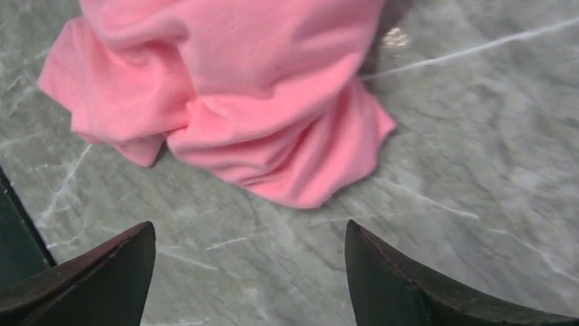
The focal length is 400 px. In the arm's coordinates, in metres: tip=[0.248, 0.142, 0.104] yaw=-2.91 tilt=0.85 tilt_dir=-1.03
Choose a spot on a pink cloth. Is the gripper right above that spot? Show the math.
Pink cloth: at (220, 50)
Where the gripper would land: (297, 207)
Error right in the image ≈ -0.022 m
Error up in the image ≈ 0.075 m
Image right, in the arm's axes = (cos(yaw), sin(yaw)) = (cos(-2.91), sin(-2.91)) = (-0.973, -0.230)
Image up, in the arm's axes = (-sin(yaw), cos(yaw)) = (0.230, -0.973)
Move = error right × image right + error up × image up = -0.022 × (-0.973, -0.230) + 0.075 × (0.230, -0.973) = (0.039, -0.068) m
Goal = tip + move = (0.248, 0.142) + (0.039, -0.068) = (0.287, 0.074) m
Distance to move = √(0.039² + (-0.068)²) = 0.078 m
Lined up (within 0.02 m)? 0.078 ≥ 0.02, so no
